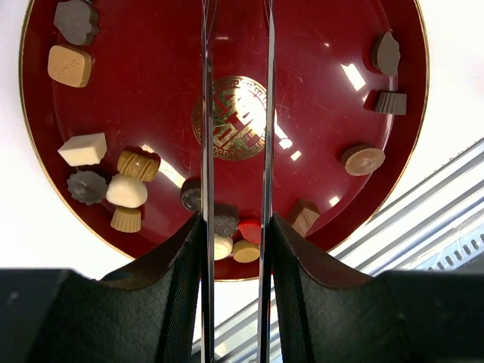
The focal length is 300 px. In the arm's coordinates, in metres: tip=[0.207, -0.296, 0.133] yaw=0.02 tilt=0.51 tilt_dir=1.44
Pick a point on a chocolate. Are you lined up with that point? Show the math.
Chocolate: pixel (84, 148)
Spot straight below the gripper: (225, 154)
Gap right in the image ≈ -0.105 m
Gap up in the image ≈ 0.014 m
Image right, in the arm's axes = (cos(yaw), sin(yaw)) = (cos(0.02), sin(0.02)) = (1.000, 0.020)
Image up, in the arm's axes = (-sin(yaw), cos(yaw)) = (-0.020, 1.000)
Move = gap right × image right + gap up × image up = -0.105 × (1.000, 0.020) + 0.014 × (-0.020, 1.000) = (-0.105, 0.012) m
New position = tip + move = (0.207, -0.296) + (-0.105, 0.012) = (0.102, -0.284) m
Length of the move = √((-0.105)² + 0.012²) = 0.106 m
Lined up (within 0.02 m)? 0.106 ≥ 0.02, so no
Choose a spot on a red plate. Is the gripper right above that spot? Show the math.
Red plate: pixel (318, 45)
Spot straight below the gripper: (225, 154)
Gap right in the image ≈ 0.073 m
Gap up in the image ≈ 0.087 m
Image right, in the arm's axes = (cos(yaw), sin(yaw)) = (cos(0.02), sin(0.02)) = (1.000, 0.020)
Image up, in the arm's axes = (-sin(yaw), cos(yaw)) = (-0.020, 1.000)
Move = gap right × image right + gap up × image up = 0.073 × (1.000, 0.020) + 0.087 × (-0.020, 1.000) = (0.071, 0.088) m
New position = tip + move = (0.207, -0.296) + (0.071, 0.088) = (0.278, -0.208) m
Length of the move = √(0.071² + 0.088²) = 0.113 m
Lined up (within 0.02 m)? 0.113 ≥ 0.02, so no
